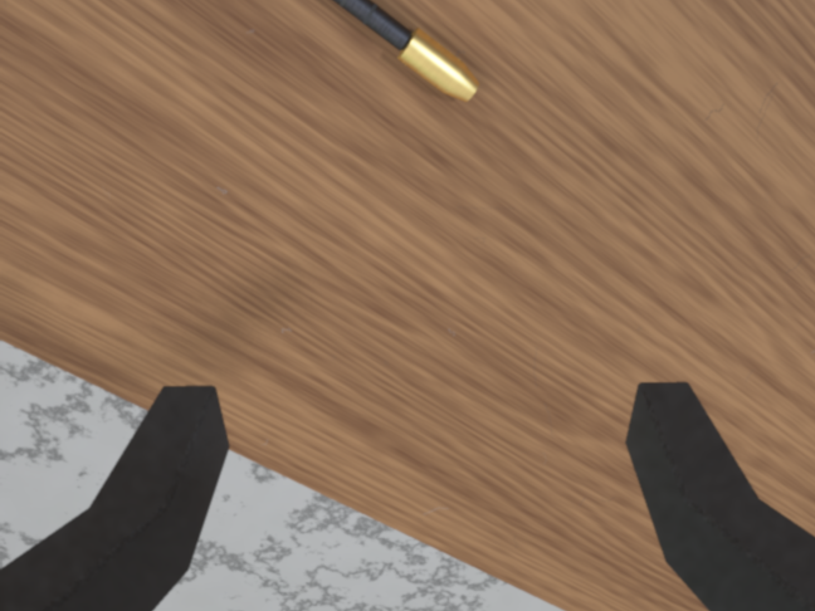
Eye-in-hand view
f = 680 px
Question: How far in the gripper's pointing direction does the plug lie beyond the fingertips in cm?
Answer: 11.5

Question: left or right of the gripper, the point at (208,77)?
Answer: left

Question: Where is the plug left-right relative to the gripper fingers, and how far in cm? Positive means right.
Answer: -0.5

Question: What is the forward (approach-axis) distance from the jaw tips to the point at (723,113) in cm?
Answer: 12.2

